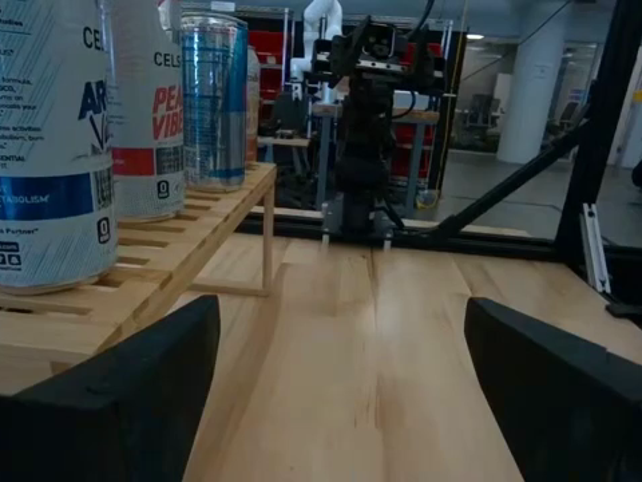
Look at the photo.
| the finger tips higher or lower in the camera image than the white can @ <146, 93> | Lower. |
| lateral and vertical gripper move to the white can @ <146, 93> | 10.8 cm to the left, then 5.3 cm up. |
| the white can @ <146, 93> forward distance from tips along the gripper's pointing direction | 16.8 cm. |
